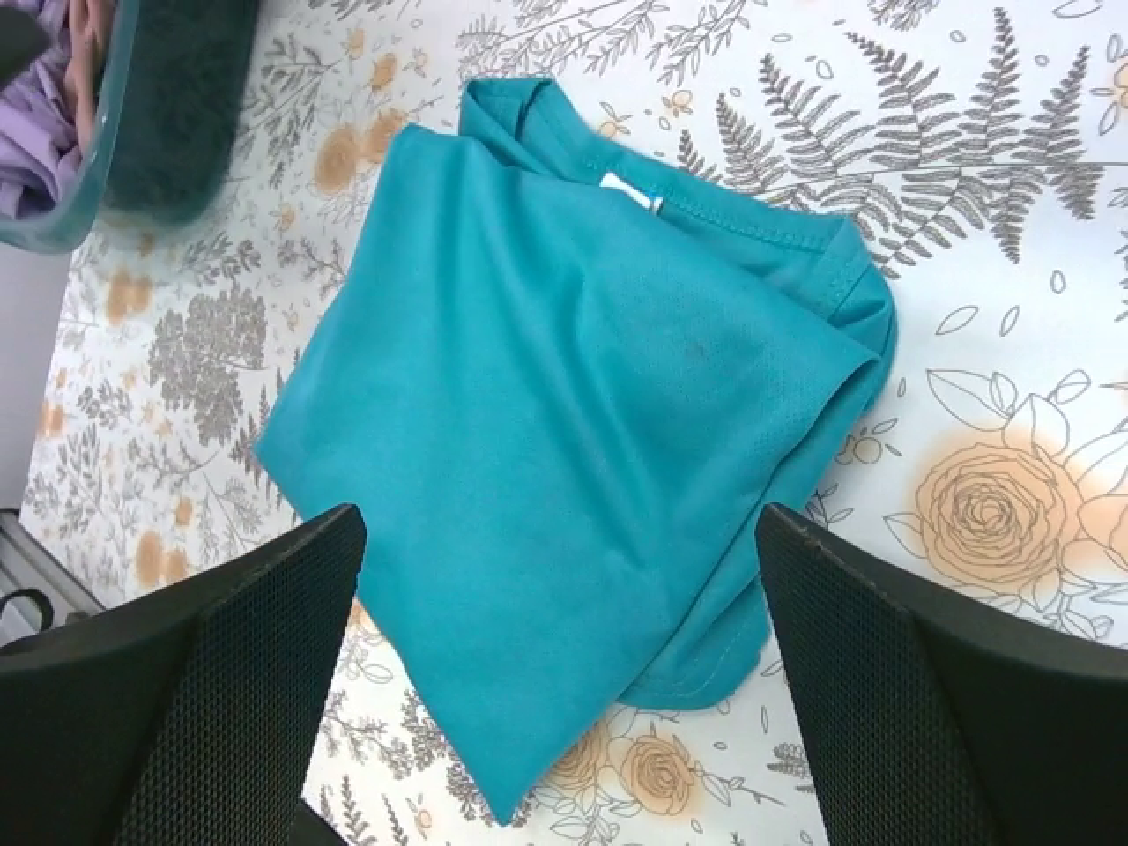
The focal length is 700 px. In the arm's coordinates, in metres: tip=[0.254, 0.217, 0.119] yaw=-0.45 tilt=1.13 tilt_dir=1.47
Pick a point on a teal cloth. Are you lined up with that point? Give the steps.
Teal cloth: pixel (557, 383)
Spot straight below the gripper: (713, 523)
Offset right in the image ≈ -0.054 m
Offset up in the image ≈ 0.049 m
Image right, in the arm's axes = (cos(yaw), sin(yaw)) = (cos(-0.45), sin(-0.45)) = (0.900, -0.435)
Image up, in the arm's axes = (-sin(yaw), cos(yaw)) = (0.435, 0.900)
Move = offset right * image right + offset up * image up = -0.054 * (0.900, -0.435) + 0.049 * (0.435, 0.900) = (-0.027, 0.068) m
New position = tip + move = (0.254, 0.217) + (-0.027, 0.068) = (0.227, 0.285) m
Distance to move = sqrt((-0.027)^2 + 0.068^2) = 0.073 m
Lined up (within 0.02 m)? 0.073 >= 0.02, so no
